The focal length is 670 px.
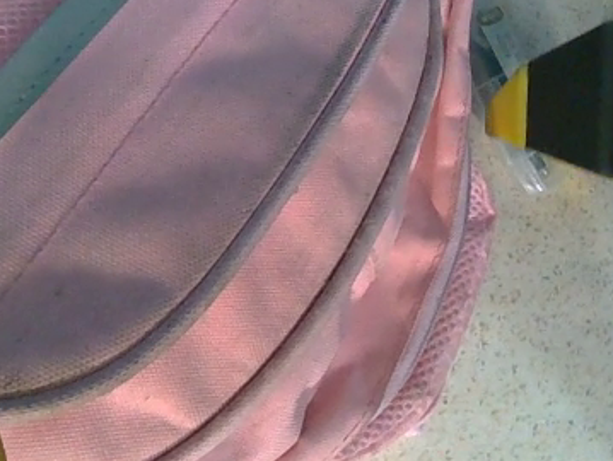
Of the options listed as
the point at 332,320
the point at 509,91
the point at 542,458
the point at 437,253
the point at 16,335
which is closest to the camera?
the point at 16,335

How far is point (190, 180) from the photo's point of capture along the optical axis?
142 millimetres

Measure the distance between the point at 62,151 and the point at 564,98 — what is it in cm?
20.1

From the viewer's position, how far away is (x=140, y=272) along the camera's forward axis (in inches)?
5.33

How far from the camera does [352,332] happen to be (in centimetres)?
21.5

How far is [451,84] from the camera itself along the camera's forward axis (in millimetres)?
243

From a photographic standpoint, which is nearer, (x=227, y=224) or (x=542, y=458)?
(x=227, y=224)

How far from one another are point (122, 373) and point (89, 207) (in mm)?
33

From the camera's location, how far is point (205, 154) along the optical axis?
0.145 m

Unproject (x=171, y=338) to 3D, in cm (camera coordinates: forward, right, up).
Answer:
(13.8, -2.8, -2.2)

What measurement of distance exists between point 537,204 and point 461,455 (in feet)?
0.468

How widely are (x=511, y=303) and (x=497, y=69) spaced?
0.428 ft

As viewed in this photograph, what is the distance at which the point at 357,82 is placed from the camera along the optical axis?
16.5 centimetres

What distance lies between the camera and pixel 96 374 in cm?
13.0

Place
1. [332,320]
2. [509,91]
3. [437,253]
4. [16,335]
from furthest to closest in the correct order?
[509,91] → [437,253] → [332,320] → [16,335]

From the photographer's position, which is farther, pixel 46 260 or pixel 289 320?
pixel 289 320

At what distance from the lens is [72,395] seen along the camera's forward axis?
127mm

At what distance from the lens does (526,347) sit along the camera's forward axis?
1.128 feet

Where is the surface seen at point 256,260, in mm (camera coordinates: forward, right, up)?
(159, -12, -7)

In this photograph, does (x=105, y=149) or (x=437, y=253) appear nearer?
(x=105, y=149)

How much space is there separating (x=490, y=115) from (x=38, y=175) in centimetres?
22.1

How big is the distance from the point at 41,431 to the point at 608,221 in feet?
1.160

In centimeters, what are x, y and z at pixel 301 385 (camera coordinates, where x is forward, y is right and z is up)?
(18.1, -0.1, -4.1)
